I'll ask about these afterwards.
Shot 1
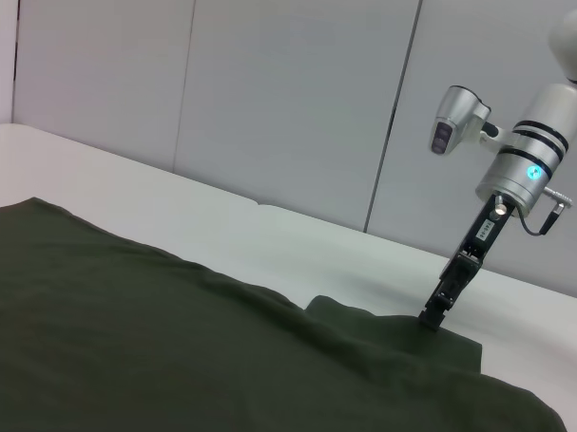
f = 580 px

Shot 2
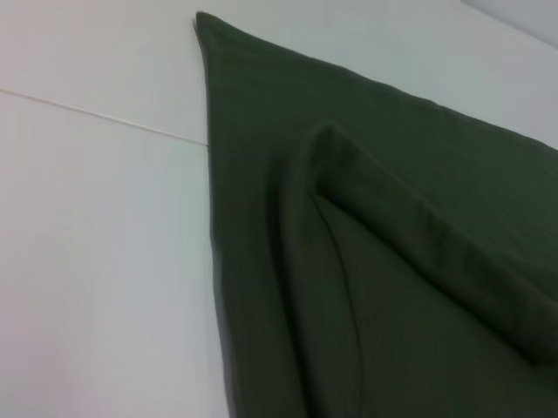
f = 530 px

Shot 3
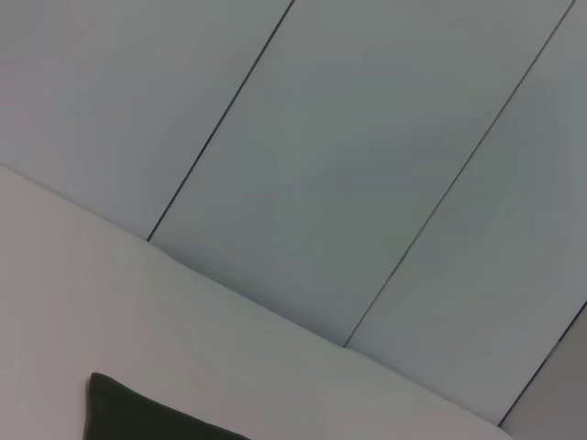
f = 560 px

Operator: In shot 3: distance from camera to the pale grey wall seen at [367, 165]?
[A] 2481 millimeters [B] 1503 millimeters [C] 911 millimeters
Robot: C
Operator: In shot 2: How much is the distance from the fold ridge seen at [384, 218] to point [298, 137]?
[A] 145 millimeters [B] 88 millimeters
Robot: B
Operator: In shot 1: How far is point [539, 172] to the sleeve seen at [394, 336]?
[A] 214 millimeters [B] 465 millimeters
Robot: A
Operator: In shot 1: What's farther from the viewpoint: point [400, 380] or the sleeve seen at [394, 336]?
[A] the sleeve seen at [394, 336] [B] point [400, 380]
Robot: A
